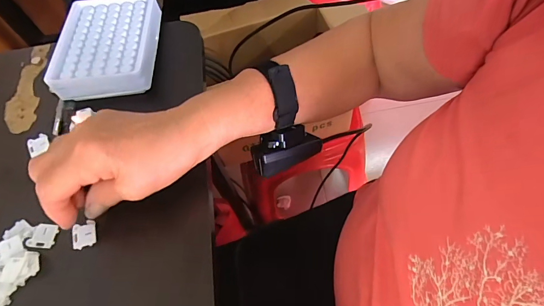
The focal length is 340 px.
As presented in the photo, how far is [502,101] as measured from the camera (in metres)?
0.187

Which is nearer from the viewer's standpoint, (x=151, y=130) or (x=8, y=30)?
(x=151, y=130)

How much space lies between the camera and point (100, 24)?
1.293ft

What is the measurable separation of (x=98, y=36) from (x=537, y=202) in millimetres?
424

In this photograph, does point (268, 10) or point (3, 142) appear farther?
point (268, 10)

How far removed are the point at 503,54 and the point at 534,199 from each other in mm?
85

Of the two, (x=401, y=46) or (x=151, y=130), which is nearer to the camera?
(x=151, y=130)

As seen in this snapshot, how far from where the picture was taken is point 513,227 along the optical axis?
0.177m

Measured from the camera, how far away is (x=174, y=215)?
1.041 ft

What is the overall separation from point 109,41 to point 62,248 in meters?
0.221

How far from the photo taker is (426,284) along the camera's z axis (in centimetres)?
21.2

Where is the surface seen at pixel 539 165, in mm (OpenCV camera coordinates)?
(137, 6, 168)

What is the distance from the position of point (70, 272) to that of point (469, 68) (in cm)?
35.6

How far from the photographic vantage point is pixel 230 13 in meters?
0.696

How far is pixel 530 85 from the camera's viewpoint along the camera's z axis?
174 mm

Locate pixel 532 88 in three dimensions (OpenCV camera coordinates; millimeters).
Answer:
(138, -34, 172)

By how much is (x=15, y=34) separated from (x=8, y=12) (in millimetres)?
48

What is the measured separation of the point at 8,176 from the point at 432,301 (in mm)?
390

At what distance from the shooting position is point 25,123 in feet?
1.225

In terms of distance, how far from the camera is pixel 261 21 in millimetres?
649

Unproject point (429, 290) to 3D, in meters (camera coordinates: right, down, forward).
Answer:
(0.099, 0.087, 0.210)

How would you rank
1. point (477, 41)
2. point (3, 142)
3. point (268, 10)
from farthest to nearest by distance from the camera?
point (268, 10)
point (3, 142)
point (477, 41)

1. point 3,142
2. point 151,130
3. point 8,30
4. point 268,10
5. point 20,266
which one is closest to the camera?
point 151,130
